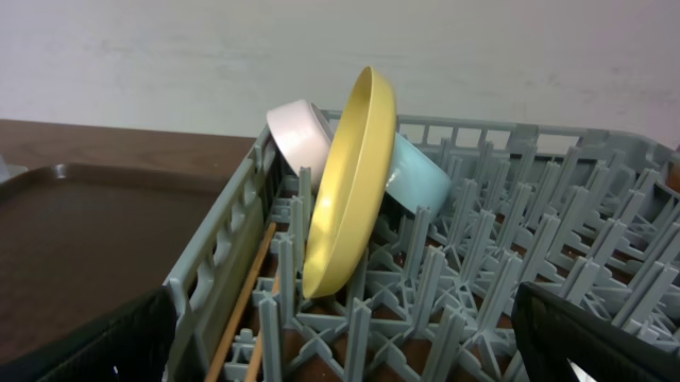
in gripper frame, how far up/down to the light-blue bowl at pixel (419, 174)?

It's 4.9 cm down in the gripper's frame.

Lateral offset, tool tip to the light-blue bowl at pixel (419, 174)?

Maybe 7.5 cm right.

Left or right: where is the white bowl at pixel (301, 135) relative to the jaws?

left

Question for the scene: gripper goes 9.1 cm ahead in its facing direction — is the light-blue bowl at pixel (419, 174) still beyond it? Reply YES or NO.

YES

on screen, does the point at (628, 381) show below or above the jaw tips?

The point at (628, 381) appears below the jaw tips in the picture.

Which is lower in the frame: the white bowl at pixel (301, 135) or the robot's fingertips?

The robot's fingertips are lower in the frame.

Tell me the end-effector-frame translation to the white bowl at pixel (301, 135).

Go 4.0 cm left, 2.8 cm down and 28.3 cm forward.

